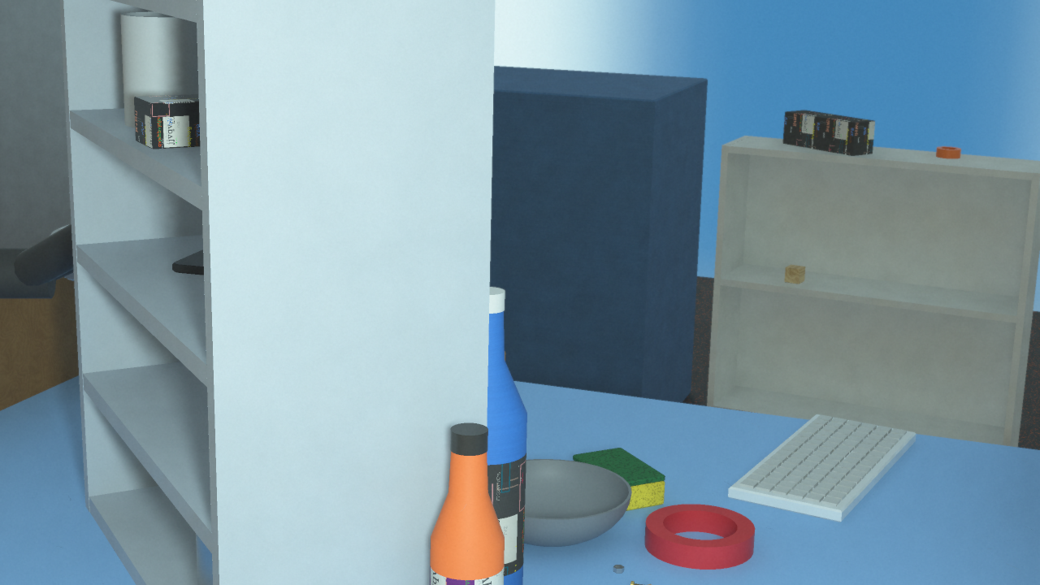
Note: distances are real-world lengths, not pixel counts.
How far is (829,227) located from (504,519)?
7.213 ft

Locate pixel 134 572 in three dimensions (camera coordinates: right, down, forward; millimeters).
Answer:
(-368, 267, 1424)

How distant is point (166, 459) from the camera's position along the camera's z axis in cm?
131.7

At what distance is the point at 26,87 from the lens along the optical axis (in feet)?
16.028

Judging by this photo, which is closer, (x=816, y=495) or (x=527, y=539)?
(x=527, y=539)

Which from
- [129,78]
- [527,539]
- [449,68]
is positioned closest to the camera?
[449,68]

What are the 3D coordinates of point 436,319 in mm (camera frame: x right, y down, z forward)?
(-67, 22, 1194)

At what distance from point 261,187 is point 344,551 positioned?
12.13 inches

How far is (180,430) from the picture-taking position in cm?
139.1

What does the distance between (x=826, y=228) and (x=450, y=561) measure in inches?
93.38

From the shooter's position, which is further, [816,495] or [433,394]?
[816,495]

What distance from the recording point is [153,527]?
59.46 inches

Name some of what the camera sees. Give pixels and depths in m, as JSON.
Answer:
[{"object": "keyboard", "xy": [824, 467], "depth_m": 1.724}, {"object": "bowl", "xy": [569, 500], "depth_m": 1.619}]

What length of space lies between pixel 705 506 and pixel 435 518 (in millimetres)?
439

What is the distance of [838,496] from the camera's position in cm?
164.0

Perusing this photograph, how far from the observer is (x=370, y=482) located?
1.199 m

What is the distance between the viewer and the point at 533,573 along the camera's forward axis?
146.9 cm

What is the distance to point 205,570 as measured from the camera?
53.35 inches
